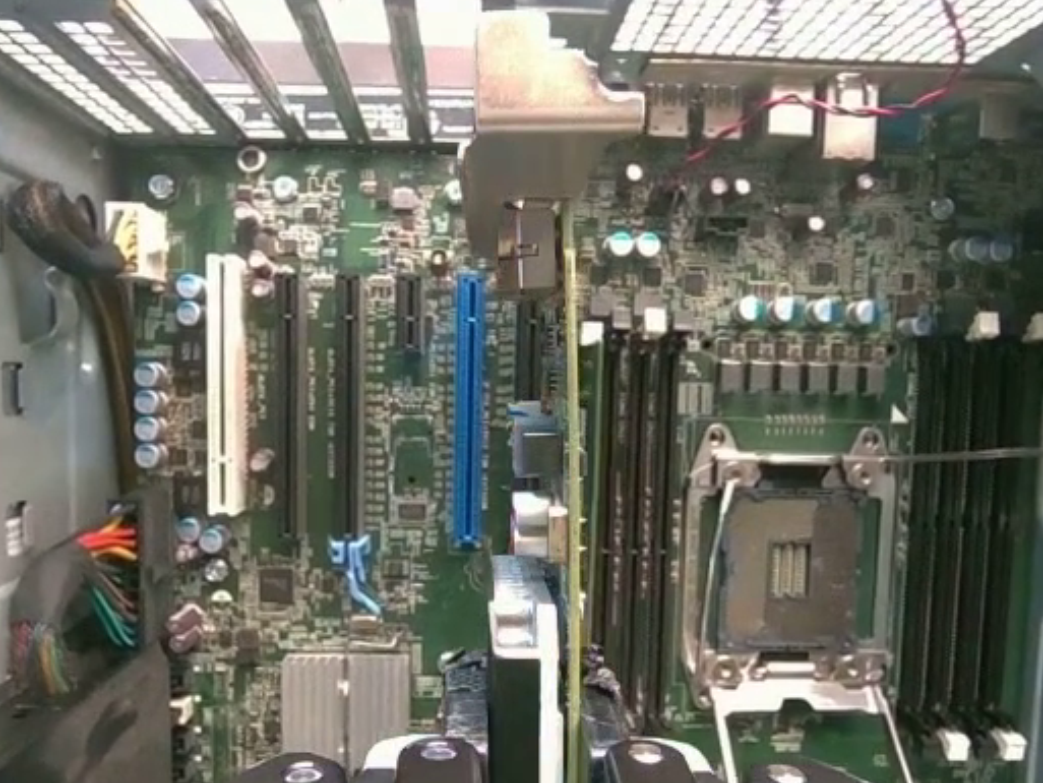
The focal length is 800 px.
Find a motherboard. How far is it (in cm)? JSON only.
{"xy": [346, 415], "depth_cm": 27.7}
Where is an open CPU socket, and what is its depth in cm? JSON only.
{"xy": [795, 558], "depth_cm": 28.7}
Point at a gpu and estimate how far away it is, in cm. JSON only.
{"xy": [529, 700], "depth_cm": 12.2}
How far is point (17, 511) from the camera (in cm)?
22.3
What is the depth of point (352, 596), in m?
0.283
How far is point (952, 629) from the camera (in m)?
0.290
